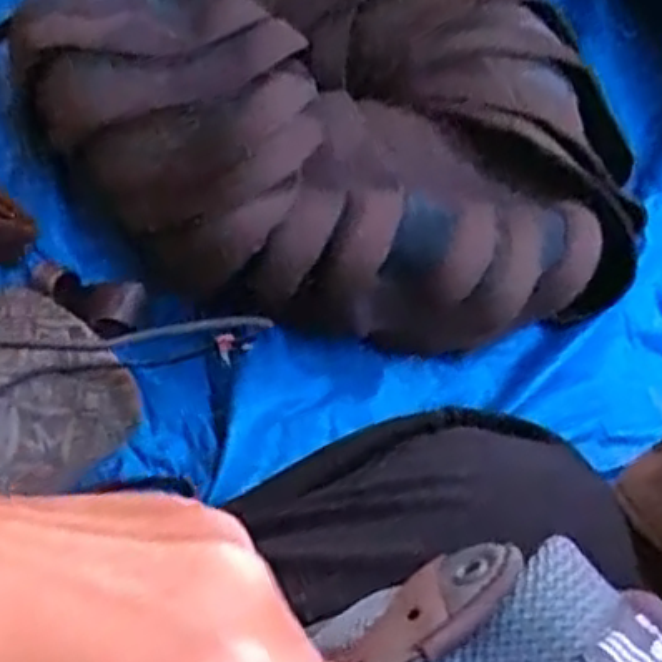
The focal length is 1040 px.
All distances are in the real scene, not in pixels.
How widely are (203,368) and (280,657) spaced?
59.1 centimetres

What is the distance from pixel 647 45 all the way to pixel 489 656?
2.964 ft

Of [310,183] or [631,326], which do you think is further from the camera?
[631,326]

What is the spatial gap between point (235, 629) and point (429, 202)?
62.6 cm

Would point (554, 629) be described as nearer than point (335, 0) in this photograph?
Yes

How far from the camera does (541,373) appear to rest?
83.0cm

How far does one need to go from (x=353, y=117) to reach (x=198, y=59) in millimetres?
130

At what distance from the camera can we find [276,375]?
78.5 centimetres

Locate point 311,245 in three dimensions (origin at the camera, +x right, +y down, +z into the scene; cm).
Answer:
(-1.4, -6.0, 73.7)

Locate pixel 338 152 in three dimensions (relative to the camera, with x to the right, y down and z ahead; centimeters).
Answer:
(0.5, -13.2, 78.4)

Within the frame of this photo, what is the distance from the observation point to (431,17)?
2.919ft

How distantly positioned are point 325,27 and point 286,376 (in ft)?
0.96

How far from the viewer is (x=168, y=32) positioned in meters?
0.83

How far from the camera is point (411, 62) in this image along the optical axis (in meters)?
0.89

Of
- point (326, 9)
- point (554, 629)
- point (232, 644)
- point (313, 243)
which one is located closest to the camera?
point (232, 644)

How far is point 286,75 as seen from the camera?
0.80 m

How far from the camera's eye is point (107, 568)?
0.615ft

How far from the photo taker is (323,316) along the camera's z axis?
77.2 centimetres

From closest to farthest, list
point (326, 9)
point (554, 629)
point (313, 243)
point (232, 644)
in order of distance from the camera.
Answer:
point (232, 644)
point (554, 629)
point (313, 243)
point (326, 9)

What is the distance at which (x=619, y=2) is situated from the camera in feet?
3.38

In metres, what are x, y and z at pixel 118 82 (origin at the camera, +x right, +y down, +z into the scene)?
(-0.173, -0.202, 0.845)

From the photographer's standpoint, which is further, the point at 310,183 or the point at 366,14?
the point at 366,14
